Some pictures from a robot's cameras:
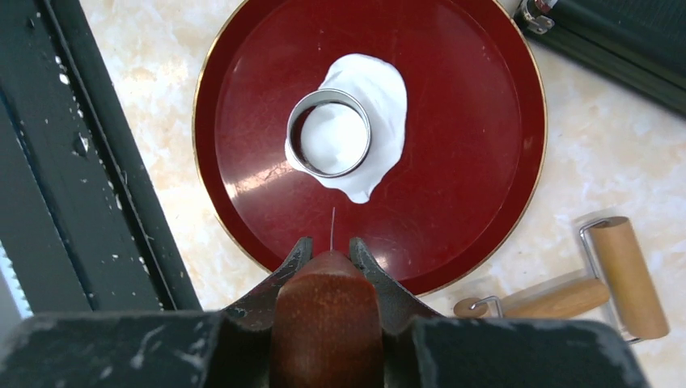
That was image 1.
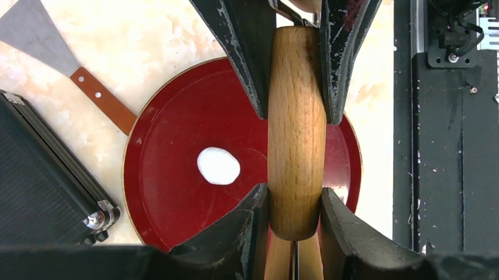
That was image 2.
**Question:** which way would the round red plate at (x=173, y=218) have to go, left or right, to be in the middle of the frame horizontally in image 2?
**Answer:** right

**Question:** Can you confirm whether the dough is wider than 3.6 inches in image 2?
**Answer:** no

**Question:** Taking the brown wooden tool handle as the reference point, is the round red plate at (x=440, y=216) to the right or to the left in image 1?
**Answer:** left

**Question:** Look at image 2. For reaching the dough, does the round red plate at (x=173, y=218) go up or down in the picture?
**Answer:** up

